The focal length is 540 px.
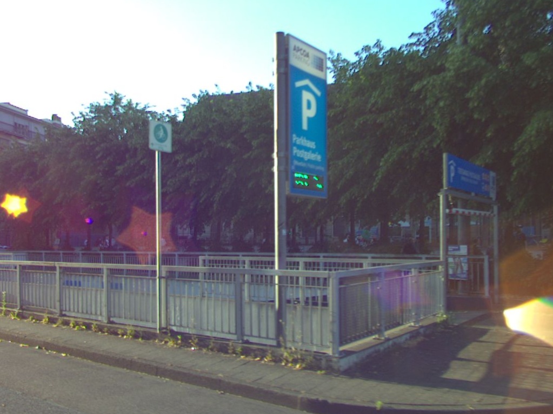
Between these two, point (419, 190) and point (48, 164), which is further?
point (48, 164)

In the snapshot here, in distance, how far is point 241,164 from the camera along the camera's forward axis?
2077cm

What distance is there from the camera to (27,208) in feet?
85.2

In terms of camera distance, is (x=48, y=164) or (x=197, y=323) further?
(x=48, y=164)

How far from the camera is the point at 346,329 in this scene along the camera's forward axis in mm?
10232

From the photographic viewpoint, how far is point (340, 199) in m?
17.5

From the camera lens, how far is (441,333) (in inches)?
331

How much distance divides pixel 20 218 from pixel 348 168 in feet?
59.5

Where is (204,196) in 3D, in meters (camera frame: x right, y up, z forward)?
(-2.92, 0.41, 21.59)

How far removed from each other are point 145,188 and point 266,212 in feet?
18.4

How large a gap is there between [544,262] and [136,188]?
1686cm

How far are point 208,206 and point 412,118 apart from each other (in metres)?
9.25

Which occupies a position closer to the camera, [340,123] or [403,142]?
[403,142]

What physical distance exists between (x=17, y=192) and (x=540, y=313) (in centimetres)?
2412

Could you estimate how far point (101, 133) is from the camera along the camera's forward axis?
2536 cm

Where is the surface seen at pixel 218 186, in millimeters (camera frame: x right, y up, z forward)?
(-2397, 793, 21678)

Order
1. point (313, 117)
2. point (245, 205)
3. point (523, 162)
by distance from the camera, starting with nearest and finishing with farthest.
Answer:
point (313, 117) → point (523, 162) → point (245, 205)

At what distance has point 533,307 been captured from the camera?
12258mm

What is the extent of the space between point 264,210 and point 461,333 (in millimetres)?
12814

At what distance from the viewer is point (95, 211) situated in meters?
25.2

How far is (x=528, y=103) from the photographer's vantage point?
13540 millimetres

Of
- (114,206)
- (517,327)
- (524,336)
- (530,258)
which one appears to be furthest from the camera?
(114,206)

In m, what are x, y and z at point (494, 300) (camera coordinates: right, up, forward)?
(4.79, -2.05, 12.73)
